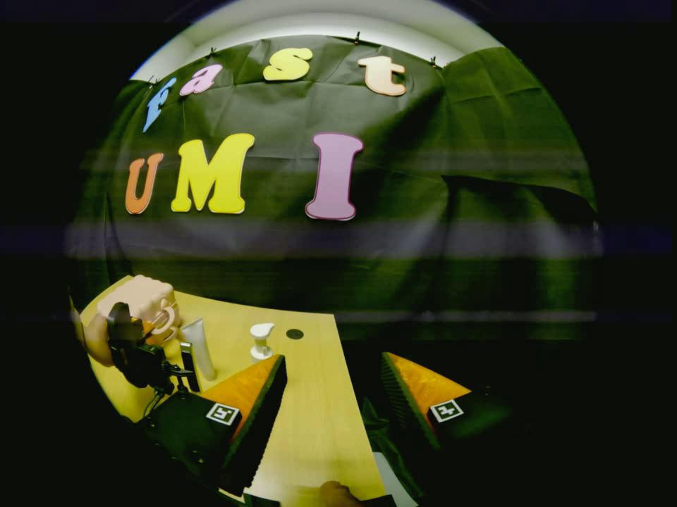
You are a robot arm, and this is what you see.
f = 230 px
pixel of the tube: 199,346
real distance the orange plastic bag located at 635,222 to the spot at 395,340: can't see any orange plastic bag
